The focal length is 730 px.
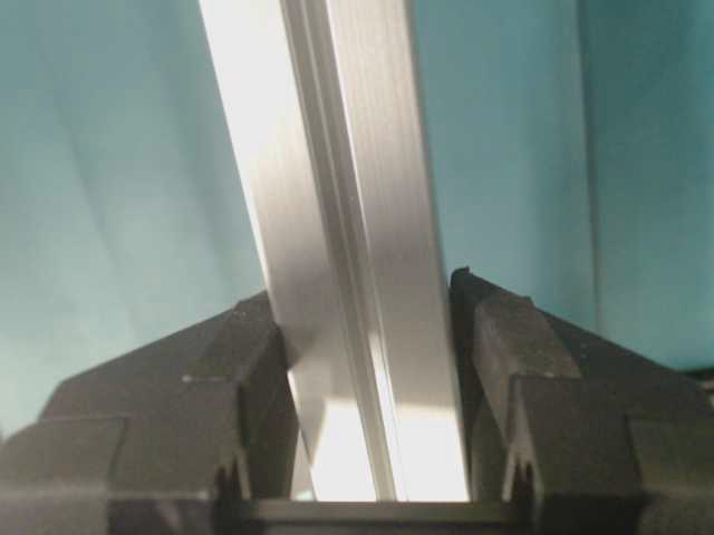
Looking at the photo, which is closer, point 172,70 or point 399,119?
point 399,119

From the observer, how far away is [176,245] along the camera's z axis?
1.567ft

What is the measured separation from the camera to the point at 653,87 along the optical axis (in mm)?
440

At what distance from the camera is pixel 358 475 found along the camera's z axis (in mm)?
136

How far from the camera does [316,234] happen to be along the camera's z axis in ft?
0.388

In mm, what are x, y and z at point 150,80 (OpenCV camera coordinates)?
(-123, -120, 439)

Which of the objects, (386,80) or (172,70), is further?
(172,70)

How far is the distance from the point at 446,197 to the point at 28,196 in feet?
0.875

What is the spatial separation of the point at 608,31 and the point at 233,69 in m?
0.379

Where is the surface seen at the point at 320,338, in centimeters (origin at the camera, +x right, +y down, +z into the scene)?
(-0.5, 1.0, 12.5)

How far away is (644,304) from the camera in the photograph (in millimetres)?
496

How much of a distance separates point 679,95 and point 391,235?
15.31 inches

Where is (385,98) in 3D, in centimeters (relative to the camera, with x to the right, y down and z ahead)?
(0.5, -2.8, 11.1)

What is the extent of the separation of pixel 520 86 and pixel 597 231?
0.359 ft

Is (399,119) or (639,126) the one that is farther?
(639,126)

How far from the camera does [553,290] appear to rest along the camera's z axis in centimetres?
49.3

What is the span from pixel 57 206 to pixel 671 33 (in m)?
0.390

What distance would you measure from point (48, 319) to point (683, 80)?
436 millimetres

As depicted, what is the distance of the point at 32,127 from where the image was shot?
0.443m

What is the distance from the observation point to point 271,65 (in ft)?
0.360

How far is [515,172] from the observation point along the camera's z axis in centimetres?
46.4
